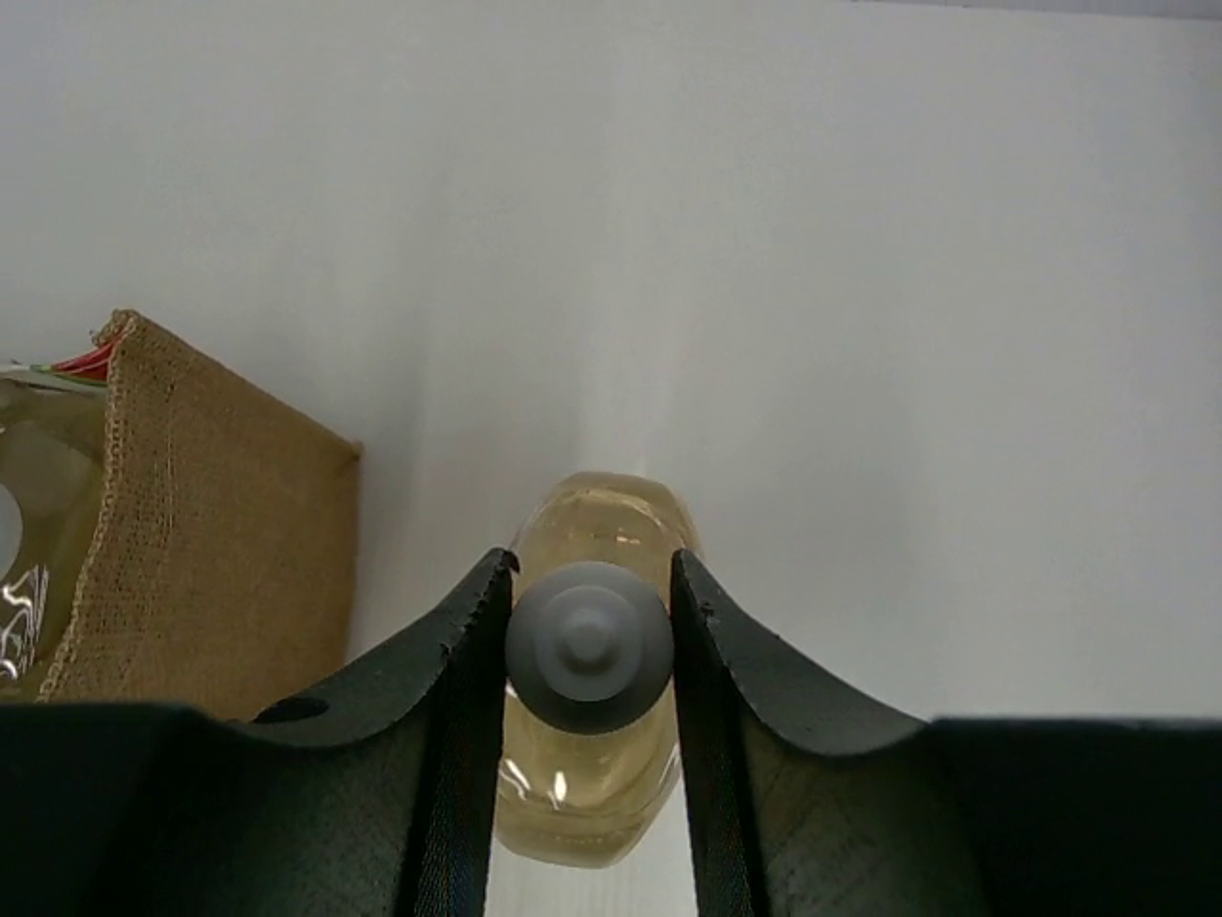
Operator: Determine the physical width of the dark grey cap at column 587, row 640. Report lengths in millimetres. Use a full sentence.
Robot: Edge to edge, the dark grey cap at column 587, row 640 spans 27 millimetres.
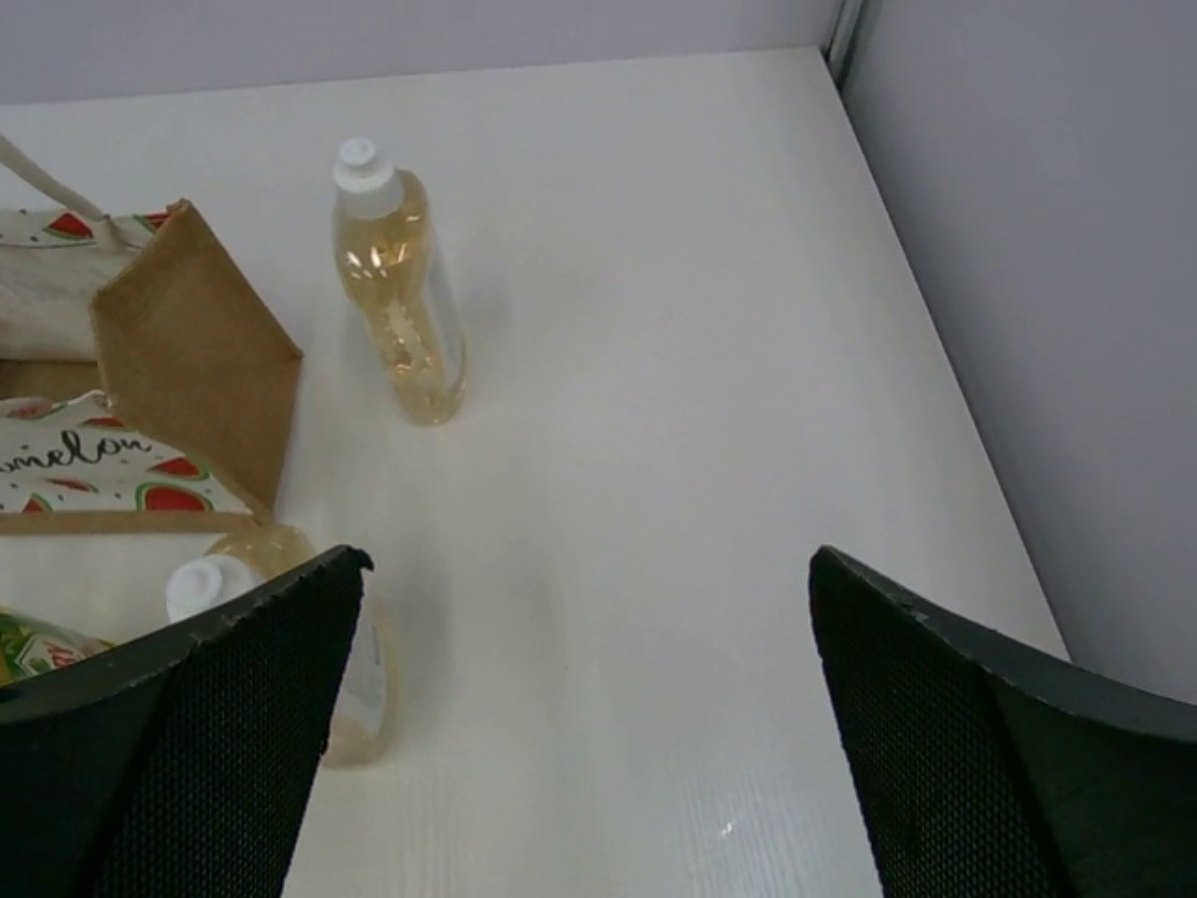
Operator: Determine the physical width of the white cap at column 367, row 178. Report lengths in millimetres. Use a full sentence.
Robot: Edge to edge, the white cap at column 367, row 178 spans 29 millimetres.
